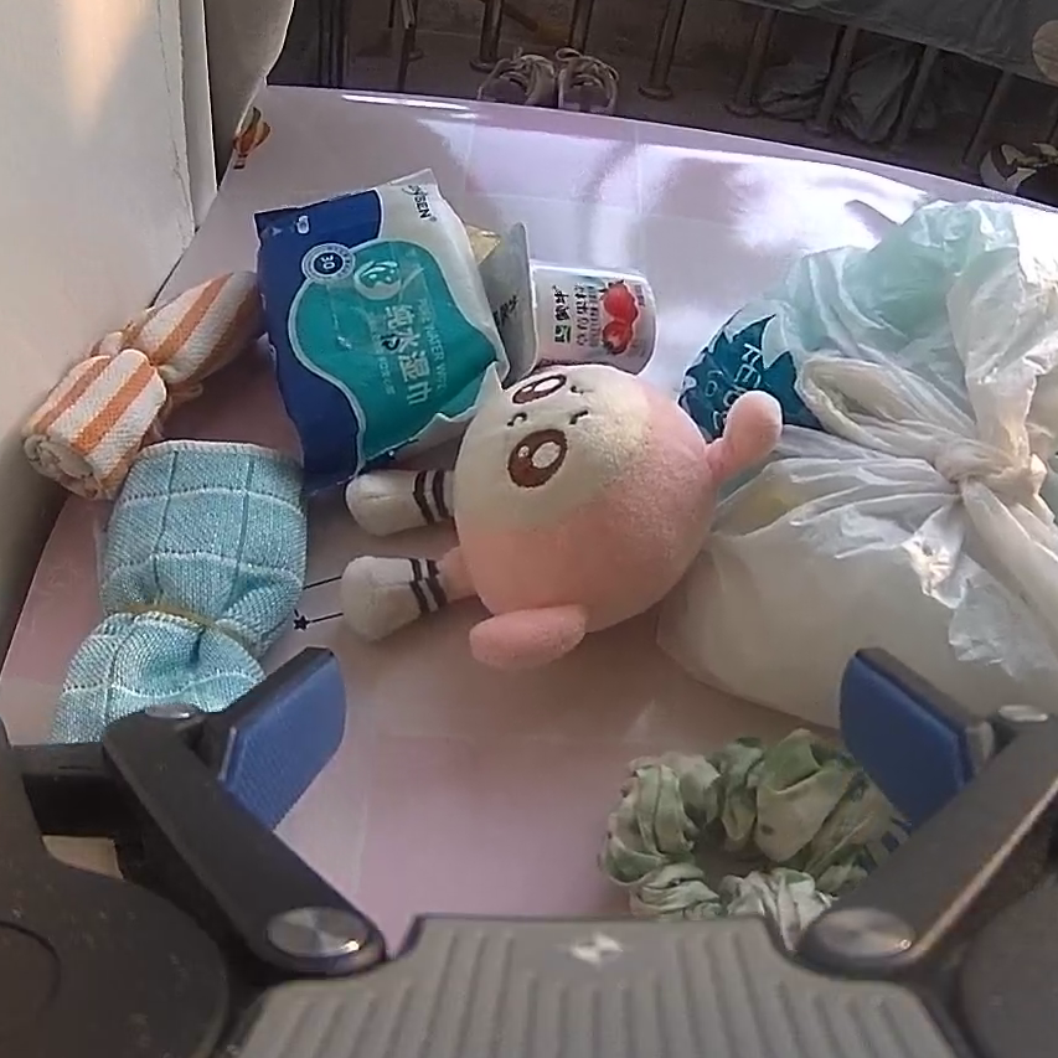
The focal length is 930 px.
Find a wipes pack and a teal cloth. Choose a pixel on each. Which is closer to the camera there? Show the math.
Wipes pack: at (387, 347), depth ≈ 33.4 cm
Teal cloth: at (208, 527), depth ≈ 28.7 cm
Compare the depths: 28.7 < 33.4
Answer: teal cloth
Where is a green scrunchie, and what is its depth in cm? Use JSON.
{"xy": [794, 801], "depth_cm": 22.8}
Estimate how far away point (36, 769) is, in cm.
8.1
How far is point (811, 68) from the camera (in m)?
1.504
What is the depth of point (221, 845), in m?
0.071
